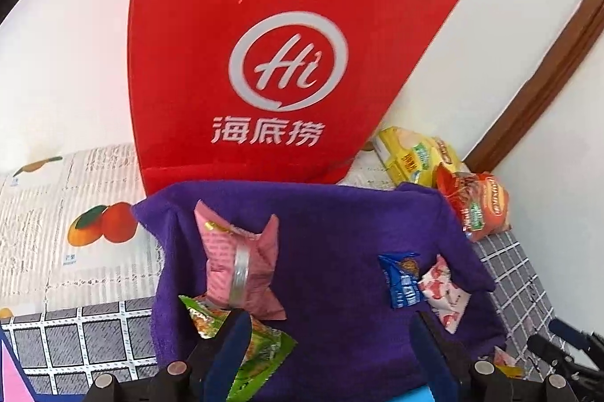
The distance of the red-and-white pack near x=442, y=293 from the stiff red bag near x=264, y=66 is about twenty-seven centimetres.
The actual length of the blue pack near x=402, y=280 is close to six centimetres.
In this image, the depth of the fuzzy purple towel near x=335, y=289 is roughly twenty-six centimetres.
The pink pack near x=242, y=262 appears at a camera distance of seventeen centimetres.
